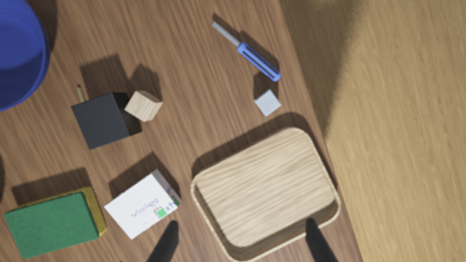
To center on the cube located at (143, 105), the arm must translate left.
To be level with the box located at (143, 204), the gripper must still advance 226 mm.
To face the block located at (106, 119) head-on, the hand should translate 177 mm left and 31 mm up.
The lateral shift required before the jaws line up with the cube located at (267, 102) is 34 mm right.
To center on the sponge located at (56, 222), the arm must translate left.
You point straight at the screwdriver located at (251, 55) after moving 12 mm right and 117 mm up.
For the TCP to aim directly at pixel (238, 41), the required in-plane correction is 5 mm left and 136 mm up.
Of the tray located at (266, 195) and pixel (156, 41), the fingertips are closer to the tray located at (266, 195).
